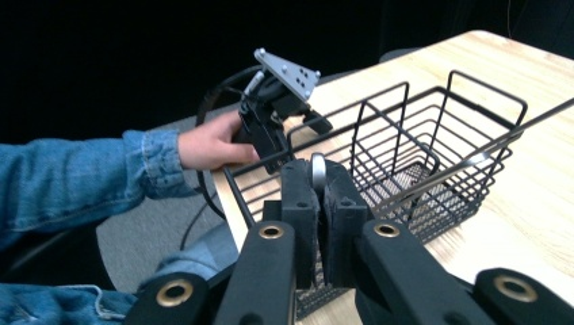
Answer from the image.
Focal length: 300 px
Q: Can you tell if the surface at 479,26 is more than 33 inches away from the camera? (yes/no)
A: yes
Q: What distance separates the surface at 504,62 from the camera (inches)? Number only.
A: 19.4
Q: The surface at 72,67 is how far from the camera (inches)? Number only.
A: 44.0
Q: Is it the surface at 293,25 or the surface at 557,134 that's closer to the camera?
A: surface at 557,134
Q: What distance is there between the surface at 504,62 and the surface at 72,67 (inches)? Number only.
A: 53.4
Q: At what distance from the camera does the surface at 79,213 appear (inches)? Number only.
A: 13.8
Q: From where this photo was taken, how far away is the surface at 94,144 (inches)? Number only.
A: 14.5
